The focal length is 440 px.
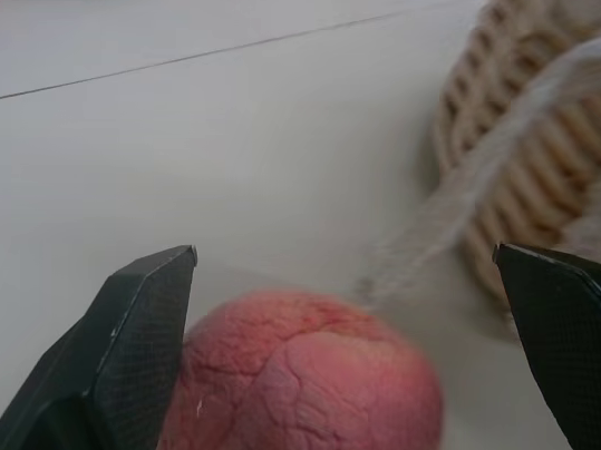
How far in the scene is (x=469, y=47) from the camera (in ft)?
0.512

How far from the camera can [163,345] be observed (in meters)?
0.077

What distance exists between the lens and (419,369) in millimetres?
91

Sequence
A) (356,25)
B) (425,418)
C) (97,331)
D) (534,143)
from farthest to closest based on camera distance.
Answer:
(356,25)
(534,143)
(425,418)
(97,331)

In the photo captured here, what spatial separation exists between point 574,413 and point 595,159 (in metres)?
0.061

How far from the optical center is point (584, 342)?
2.78 inches

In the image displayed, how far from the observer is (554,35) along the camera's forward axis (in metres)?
0.113

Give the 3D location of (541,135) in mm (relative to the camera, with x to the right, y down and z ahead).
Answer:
(62, -23, 113)

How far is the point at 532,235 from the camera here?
124 millimetres

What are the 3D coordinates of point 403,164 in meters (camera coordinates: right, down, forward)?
(0.044, -0.026, 0.188)

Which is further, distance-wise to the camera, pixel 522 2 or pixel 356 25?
pixel 356 25

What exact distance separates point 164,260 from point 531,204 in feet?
0.322

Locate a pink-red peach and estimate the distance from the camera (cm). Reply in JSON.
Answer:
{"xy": [308, 394], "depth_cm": 7.9}

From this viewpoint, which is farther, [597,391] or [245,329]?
[245,329]

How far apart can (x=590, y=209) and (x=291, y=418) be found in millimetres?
86

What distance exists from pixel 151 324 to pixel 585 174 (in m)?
0.104

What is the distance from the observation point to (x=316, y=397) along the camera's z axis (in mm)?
79

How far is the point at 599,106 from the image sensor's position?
9.8 cm
